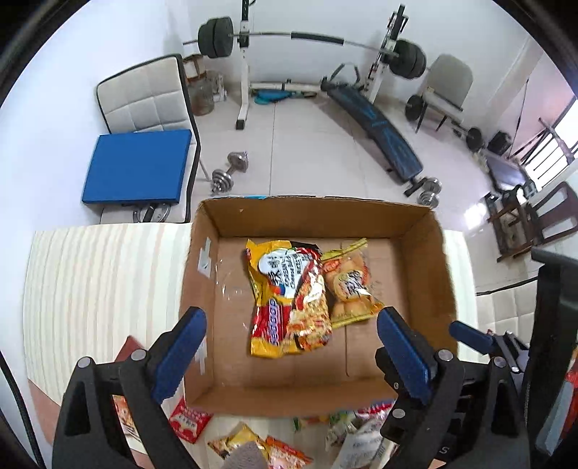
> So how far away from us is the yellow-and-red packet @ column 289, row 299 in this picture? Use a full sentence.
In camera coordinates, the yellow-and-red packet @ column 289, row 299 has a depth of 306 millimeters.
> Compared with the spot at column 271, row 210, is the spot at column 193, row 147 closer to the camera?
no
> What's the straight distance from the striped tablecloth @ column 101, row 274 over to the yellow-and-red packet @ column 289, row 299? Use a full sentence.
Measured in 3D, the distance from the striped tablecloth @ column 101, row 274 to the yellow-and-red packet @ column 289, row 299 is 390 millimeters.
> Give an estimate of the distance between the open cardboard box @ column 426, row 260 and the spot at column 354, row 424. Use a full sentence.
The distance of the open cardboard box @ column 426, row 260 from the spot at column 354, row 424 is about 311 millimeters.
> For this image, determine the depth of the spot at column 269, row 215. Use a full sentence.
The z-distance from the camera to the spot at column 269, row 215 is 310 millimeters.
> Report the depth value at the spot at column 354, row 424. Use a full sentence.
The spot at column 354, row 424 sits 281 millimeters from the camera.
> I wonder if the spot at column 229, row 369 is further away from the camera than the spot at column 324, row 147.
no
